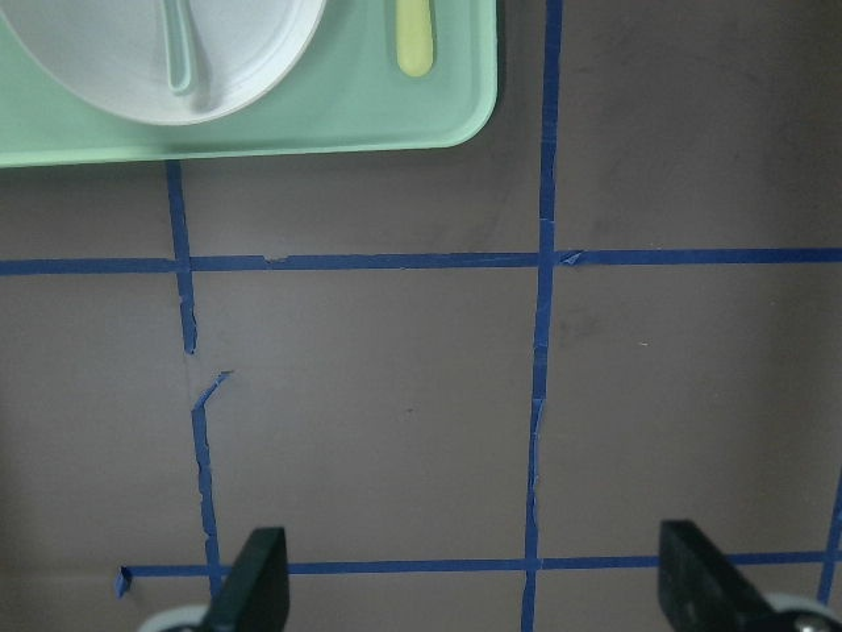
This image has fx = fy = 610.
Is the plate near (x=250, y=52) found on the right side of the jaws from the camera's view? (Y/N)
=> N.
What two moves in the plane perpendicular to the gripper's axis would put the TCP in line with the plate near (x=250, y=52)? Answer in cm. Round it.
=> Left: 12 centimeters; up: 20 centimeters.
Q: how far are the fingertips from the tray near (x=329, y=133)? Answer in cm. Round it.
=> Approx. 29 centimeters.
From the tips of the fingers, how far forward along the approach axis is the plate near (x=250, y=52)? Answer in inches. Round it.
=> Approx. 9 inches.
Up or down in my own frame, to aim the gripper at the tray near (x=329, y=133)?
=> Up.
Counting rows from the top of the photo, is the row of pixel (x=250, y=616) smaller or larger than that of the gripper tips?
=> Larger.
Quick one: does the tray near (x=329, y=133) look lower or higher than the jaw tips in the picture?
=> Higher.
